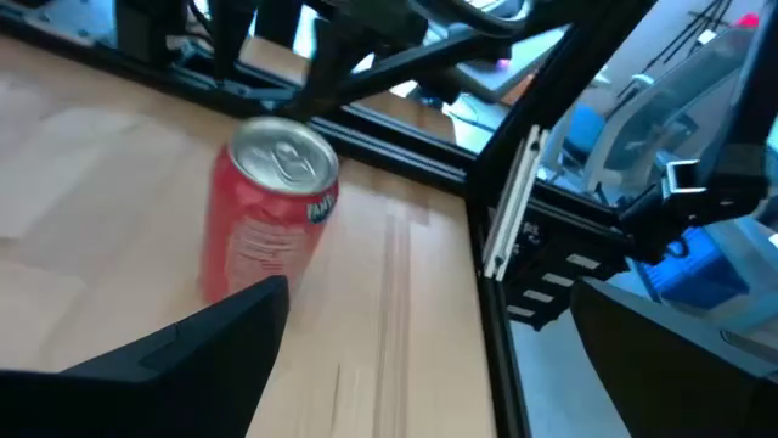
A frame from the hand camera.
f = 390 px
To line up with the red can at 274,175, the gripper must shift left.
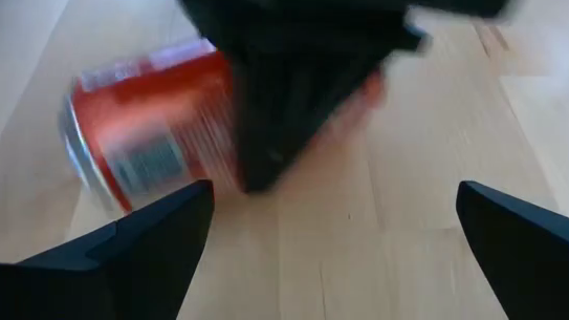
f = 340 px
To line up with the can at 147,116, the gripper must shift left.
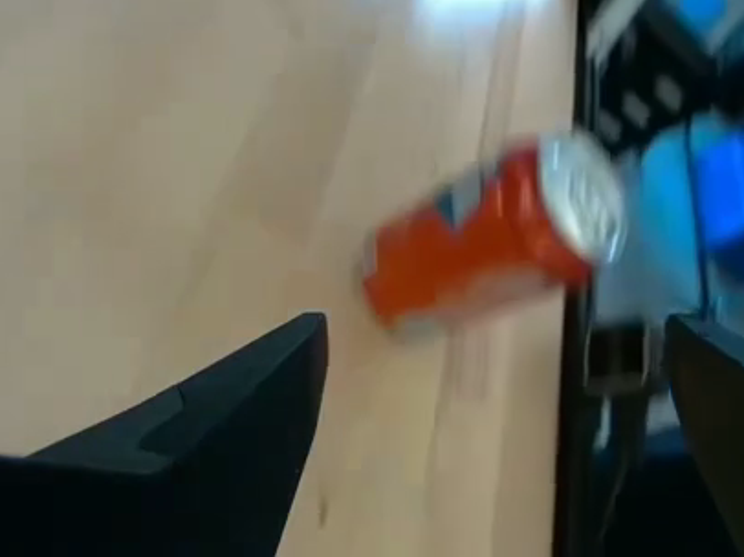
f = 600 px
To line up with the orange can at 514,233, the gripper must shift right.
